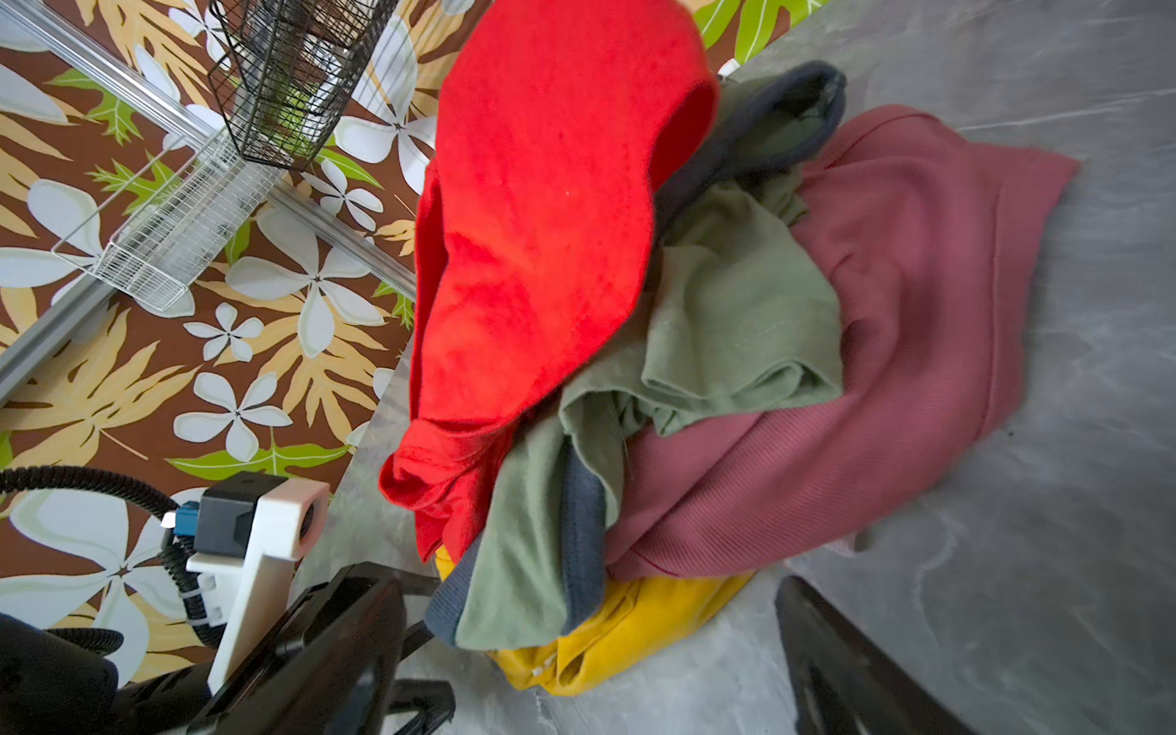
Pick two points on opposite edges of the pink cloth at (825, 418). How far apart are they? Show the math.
Actual span: about 19.2 cm
Endpoints: (725, 574), (1002, 147)
Apparent span = sqrt((1002 - 725)^2 + (574 - 147)^2) = 509 px
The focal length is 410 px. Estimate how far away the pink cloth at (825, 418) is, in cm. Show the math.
Distance from the camera = focal length * actual span / apparent span = 410 * 19.2 / 509 = 15.5 cm
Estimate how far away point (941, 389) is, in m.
0.145
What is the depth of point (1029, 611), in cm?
13.0
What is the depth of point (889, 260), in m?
0.148
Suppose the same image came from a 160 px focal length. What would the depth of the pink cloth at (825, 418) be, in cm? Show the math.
Distance from the camera = focal length * actual span / apparent span = 160 * 19.2 / 509 = 6.0 cm
